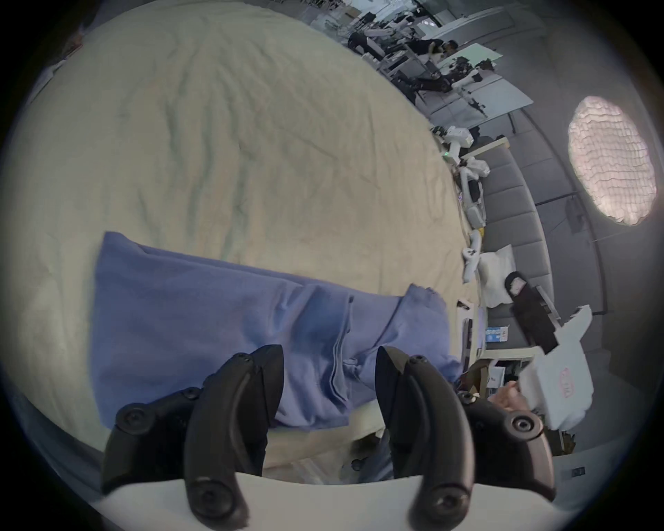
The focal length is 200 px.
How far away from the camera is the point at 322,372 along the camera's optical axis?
16.7 cm

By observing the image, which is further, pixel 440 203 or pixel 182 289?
pixel 440 203

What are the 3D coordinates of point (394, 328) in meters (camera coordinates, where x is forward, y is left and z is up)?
(0.253, -0.085, -0.087)

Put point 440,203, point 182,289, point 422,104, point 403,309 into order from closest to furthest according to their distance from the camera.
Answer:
point 182,289 < point 403,309 < point 440,203 < point 422,104

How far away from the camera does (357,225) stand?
0.244 meters

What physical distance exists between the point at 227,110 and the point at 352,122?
22.5 cm

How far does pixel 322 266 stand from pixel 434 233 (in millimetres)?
326

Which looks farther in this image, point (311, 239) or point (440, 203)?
point (440, 203)

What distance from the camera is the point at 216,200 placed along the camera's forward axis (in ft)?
0.470

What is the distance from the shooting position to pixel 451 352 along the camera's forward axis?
391mm

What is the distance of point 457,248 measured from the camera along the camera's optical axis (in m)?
0.510

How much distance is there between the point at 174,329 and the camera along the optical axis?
0.350 feet

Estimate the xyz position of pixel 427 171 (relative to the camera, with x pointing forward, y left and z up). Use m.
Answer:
(0.484, -0.277, 0.275)

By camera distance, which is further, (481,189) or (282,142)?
(481,189)

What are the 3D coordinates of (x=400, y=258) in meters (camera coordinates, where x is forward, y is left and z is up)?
(0.294, -0.106, 0.012)

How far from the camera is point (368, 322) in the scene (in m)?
0.230

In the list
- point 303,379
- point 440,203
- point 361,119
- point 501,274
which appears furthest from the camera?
point 501,274

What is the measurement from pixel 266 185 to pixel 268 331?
5.36 inches

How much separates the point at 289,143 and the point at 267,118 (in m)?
0.047

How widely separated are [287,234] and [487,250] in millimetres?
1031

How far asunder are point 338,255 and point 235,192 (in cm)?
12.6

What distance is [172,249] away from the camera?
0.382 ft

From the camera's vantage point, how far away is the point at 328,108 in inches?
10.28
